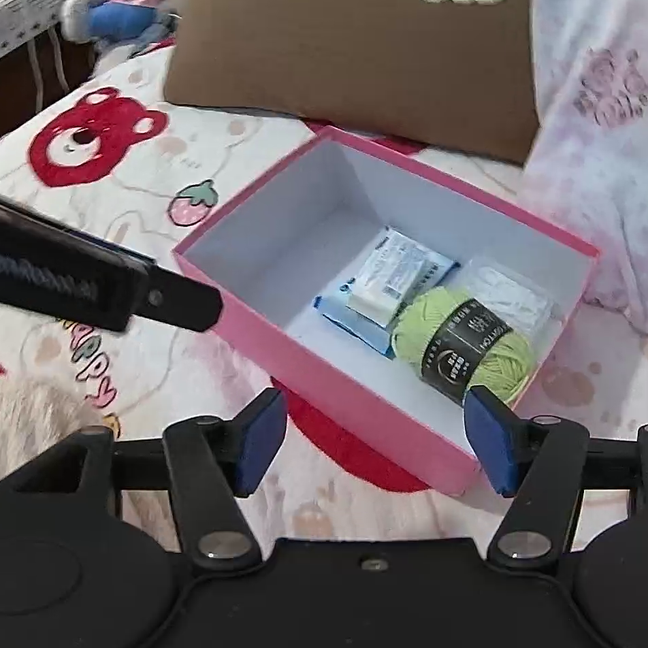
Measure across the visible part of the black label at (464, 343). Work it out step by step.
Real size ≈ 7.1 cm
Opposite edges: (433, 387), (489, 310)
Apparent size = sqrt((489 - 433)^2 + (387 - 310)^2) = 95 px
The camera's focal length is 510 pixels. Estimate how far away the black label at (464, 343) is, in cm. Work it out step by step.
Depth = focal length * real size / apparent size = 510 * 7.1 / 95 = 38.1 cm
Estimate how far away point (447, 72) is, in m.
0.51
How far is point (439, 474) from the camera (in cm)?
32.7
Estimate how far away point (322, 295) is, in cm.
45.5
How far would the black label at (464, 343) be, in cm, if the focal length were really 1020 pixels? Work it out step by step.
Depth = focal length * real size / apparent size = 1020 * 7.1 / 95 = 76.2 cm
